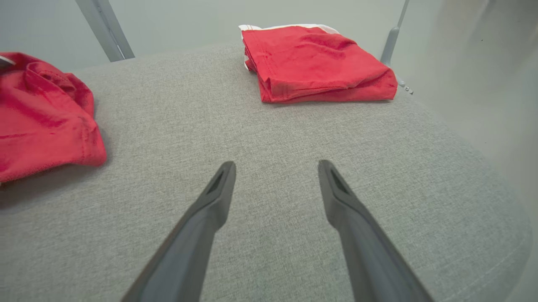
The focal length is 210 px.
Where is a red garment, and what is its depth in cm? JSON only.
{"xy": [312, 66], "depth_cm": 24.5}
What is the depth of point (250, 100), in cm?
24.3
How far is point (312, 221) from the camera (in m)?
0.16
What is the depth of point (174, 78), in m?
0.28
